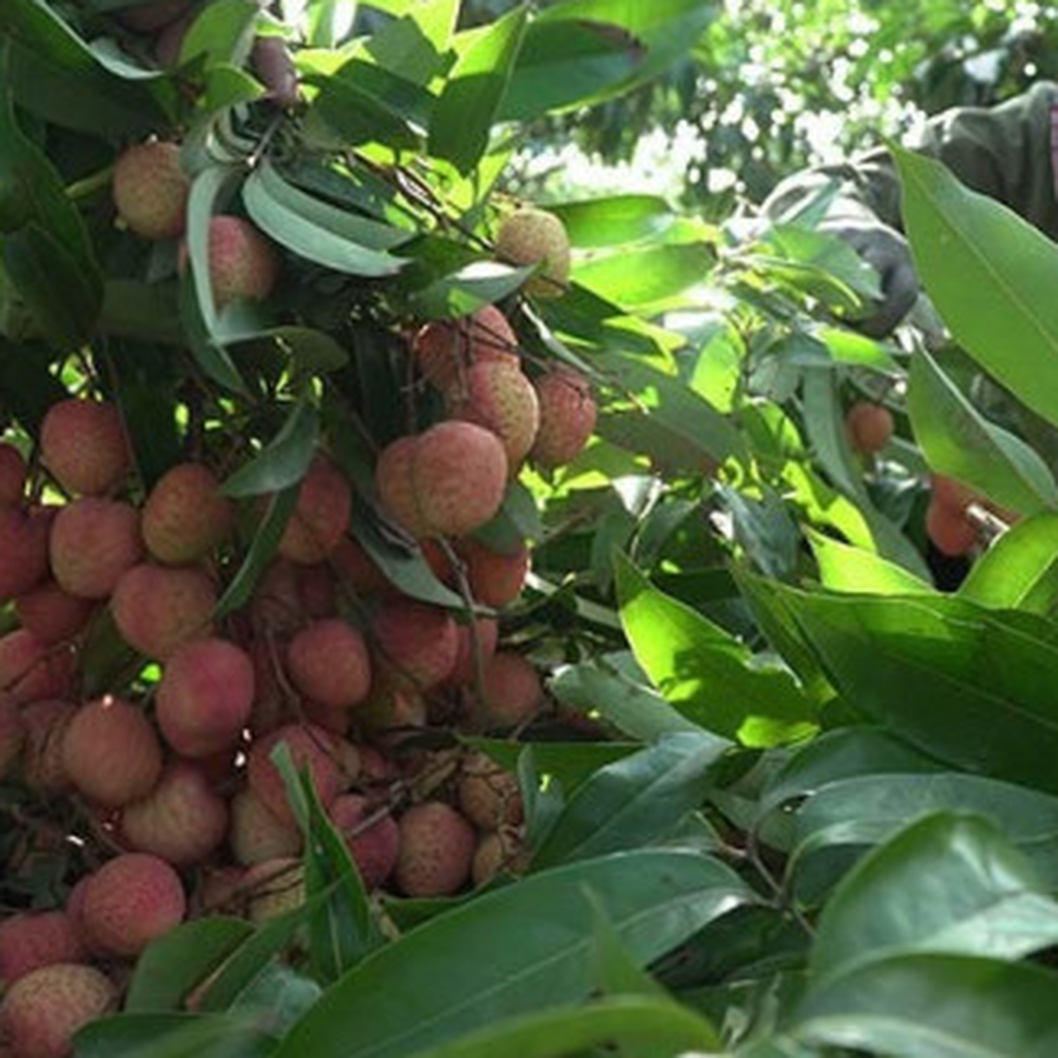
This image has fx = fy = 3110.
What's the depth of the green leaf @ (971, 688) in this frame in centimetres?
Approx. 117 cm.

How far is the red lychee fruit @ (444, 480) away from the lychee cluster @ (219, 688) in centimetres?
Approx. 12 cm.

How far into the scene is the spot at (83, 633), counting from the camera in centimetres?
Approx. 131 cm.

